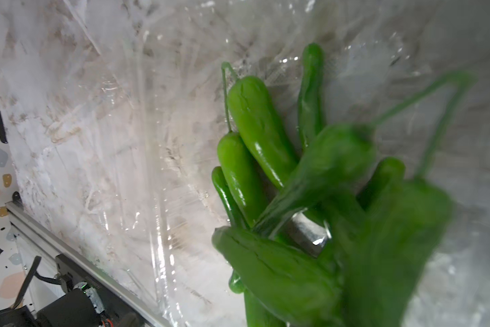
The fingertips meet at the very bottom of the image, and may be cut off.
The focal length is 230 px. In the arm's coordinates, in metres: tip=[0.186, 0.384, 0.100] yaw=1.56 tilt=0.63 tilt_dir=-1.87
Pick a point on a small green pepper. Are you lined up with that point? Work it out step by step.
Small green pepper: pixel (311, 117)
Where the gripper would land if it went straight down: (281, 247)
Error right in the image ≈ 0.013 m
Error up in the image ≈ 0.078 m
Image right, in the arm's axes = (cos(yaw), sin(yaw)) = (cos(1.56), sin(1.56)) = (0.011, 1.000)
Image up, in the arm's axes = (-sin(yaw), cos(yaw)) = (-1.000, 0.011)
Move = error right × image right + error up × image up = 0.013 × (0.011, 1.000) + 0.078 × (-1.000, 0.011) = (-0.078, 0.014) m
Goal = tip + move = (0.186, 0.384) + (-0.078, 0.014) = (0.108, 0.398) m
Distance to move = √((-0.078)² + 0.014²) = 0.079 m
Lined up (within 0.02 m)? 0.079 ≥ 0.02, so no
